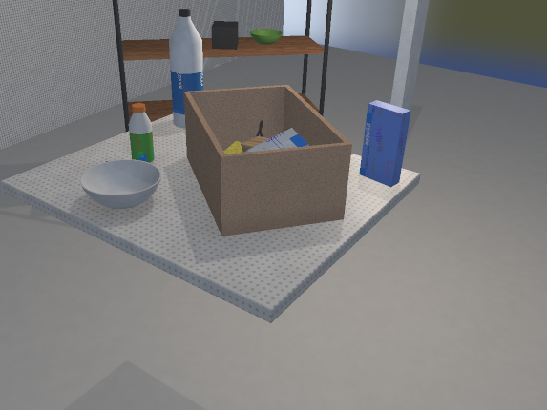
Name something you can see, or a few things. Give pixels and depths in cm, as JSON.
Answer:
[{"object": "bottle", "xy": [141, 134], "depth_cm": 131.3}, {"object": "bowl", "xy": [120, 182], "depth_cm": 126.0}, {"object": "box", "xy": [384, 142], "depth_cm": 128.9}]

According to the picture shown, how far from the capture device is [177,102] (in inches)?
61.44

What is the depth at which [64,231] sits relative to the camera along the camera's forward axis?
280.1cm

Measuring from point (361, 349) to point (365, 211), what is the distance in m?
1.089

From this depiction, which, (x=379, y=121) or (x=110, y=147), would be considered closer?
(x=379, y=121)

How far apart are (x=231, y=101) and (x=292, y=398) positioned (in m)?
1.084

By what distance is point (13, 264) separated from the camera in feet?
8.352

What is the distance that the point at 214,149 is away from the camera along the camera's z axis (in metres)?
1.076

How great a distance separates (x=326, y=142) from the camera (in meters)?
1.196

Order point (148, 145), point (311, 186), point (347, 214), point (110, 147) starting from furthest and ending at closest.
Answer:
point (110, 147), point (148, 145), point (347, 214), point (311, 186)

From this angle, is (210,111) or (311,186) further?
(210,111)

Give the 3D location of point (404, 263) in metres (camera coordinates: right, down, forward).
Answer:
(0.613, 0.275, 2.662)

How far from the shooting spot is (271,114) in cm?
142.7

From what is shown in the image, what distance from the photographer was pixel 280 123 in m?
1.446

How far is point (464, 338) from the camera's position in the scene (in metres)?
2.227

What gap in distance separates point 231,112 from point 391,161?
0.405 meters

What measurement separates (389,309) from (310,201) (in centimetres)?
137.2

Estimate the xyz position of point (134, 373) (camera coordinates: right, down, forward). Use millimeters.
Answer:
(-495, 599, 2009)
